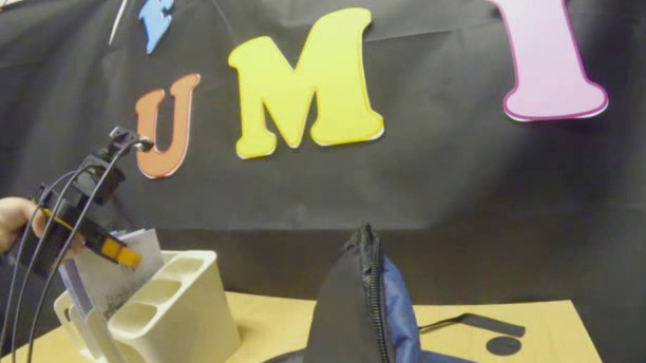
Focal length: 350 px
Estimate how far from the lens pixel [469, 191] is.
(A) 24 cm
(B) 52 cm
(B)
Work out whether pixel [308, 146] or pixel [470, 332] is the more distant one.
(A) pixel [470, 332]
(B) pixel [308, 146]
(B)
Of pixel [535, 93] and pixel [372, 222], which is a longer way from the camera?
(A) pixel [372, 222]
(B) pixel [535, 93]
(A)
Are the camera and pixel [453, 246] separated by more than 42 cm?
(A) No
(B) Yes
(B)
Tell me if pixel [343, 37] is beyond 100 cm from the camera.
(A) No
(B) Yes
(A)
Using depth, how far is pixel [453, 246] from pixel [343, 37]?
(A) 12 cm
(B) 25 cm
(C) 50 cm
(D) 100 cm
(C)
